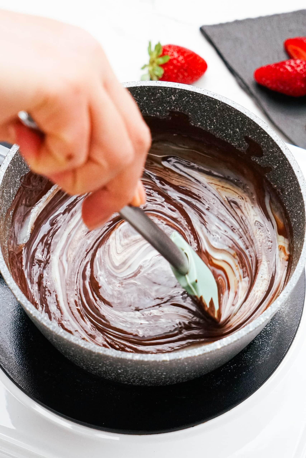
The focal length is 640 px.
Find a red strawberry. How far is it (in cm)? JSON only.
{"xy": [174, 64], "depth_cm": 45.1}
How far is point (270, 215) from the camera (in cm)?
36.8
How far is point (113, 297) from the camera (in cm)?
36.2
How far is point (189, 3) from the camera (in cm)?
50.5
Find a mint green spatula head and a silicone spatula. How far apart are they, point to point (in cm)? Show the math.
Mint green spatula head: at (198, 279), depth ~ 34.5 cm
Silicone spatula: at (169, 250), depth ~ 32.8 cm
Difference across the image ~ 2.3 cm
Depth difference = 34.5 - 32.8 = 1.7 cm
Total distance = sqrt(difference across the image**2 + depth difference**2) = sqrt(2.3**2 + 1.7**2) = 2.9 cm
